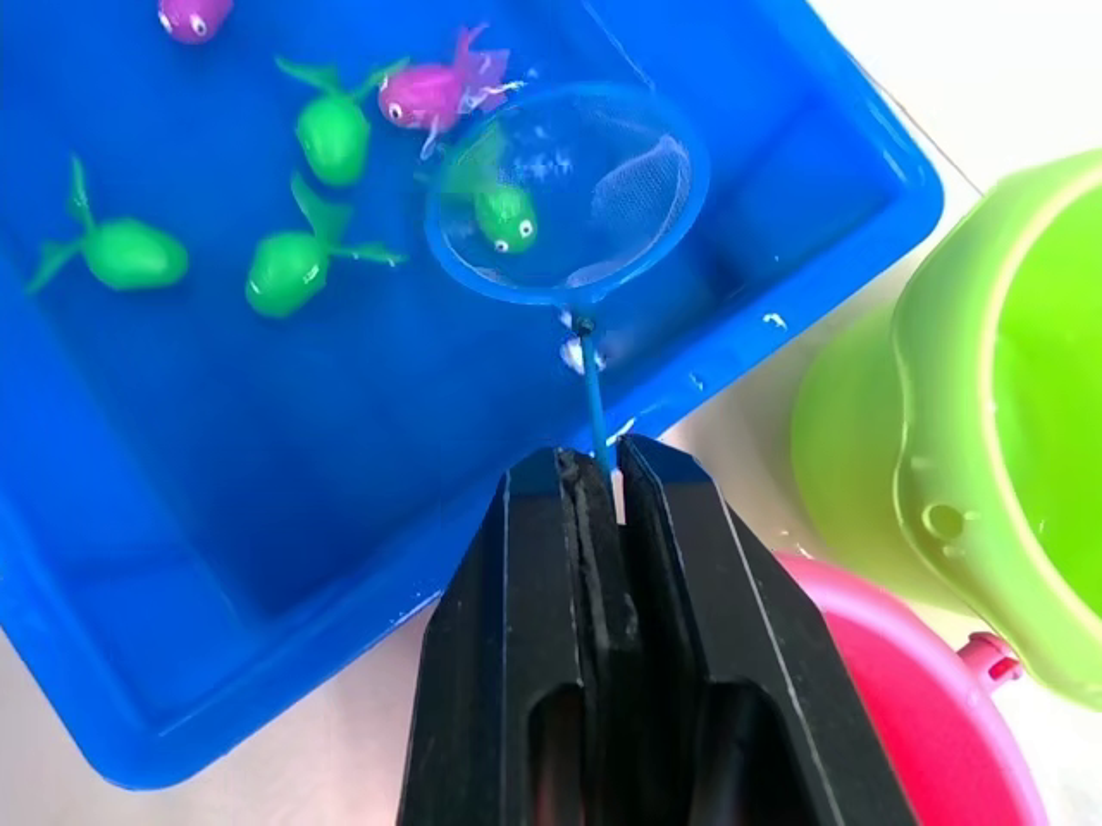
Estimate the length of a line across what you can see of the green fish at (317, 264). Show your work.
Real size ~ 3.7 cm
Opposite edges: (283, 317), (350, 215)
Size in the image = sqrt((350 - 283)**2 + (317 - 215)**2) = 122 px
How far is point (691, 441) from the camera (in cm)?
20.3
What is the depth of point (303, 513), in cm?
18.6
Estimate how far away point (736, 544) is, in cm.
6.8
